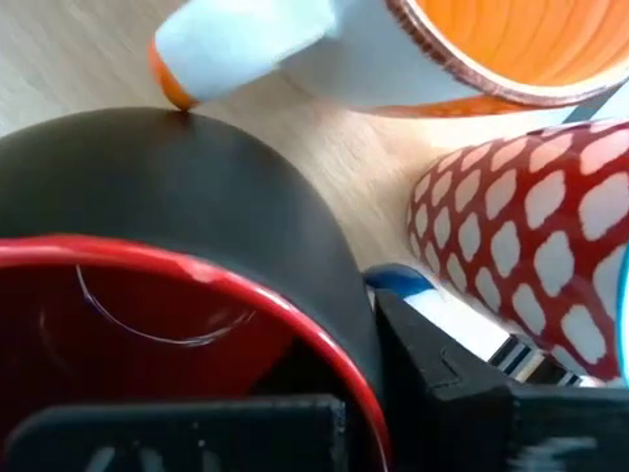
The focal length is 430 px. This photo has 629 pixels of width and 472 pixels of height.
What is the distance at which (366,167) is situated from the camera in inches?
7.18

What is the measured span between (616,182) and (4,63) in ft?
0.578

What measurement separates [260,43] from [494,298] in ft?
0.338

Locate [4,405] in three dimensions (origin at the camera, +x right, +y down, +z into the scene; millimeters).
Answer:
(-76, 42, 105)

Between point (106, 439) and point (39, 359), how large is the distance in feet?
0.325

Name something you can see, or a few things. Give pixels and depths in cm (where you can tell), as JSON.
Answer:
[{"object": "red-and-white patterned mug", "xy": [523, 223], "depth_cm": 11.9}, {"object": "orange-lined mug", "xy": [537, 53]}]

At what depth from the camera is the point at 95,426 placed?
0.114 feet

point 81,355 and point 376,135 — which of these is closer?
point 81,355

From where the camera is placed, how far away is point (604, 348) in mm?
99

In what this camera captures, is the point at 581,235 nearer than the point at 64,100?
Yes

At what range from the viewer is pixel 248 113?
0.529 ft

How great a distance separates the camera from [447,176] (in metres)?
0.165

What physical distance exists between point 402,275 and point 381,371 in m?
0.120

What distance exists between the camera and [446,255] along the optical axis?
0.157 metres

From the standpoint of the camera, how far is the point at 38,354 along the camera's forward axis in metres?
0.115

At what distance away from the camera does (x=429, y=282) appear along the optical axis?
0.195 meters

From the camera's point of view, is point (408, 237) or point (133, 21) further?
point (408, 237)

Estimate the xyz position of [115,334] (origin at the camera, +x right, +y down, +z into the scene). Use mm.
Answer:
(-61, 30, 131)
